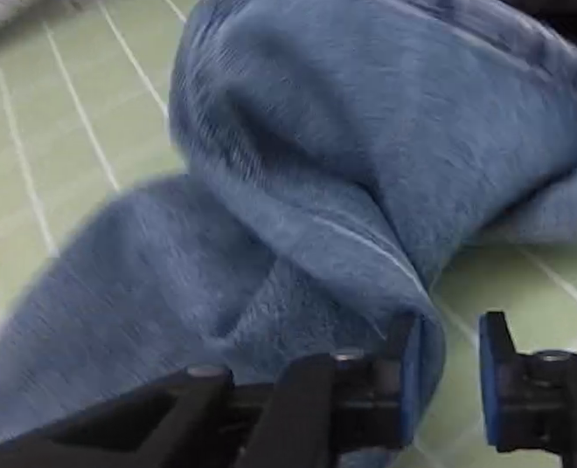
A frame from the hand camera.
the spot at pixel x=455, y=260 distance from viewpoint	23.1 centimeters
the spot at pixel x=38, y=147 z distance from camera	31.3 centimeters
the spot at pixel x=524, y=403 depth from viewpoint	8.8 centimeters
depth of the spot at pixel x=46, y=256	26.6 centimeters
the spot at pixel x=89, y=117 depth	32.0 centimeters
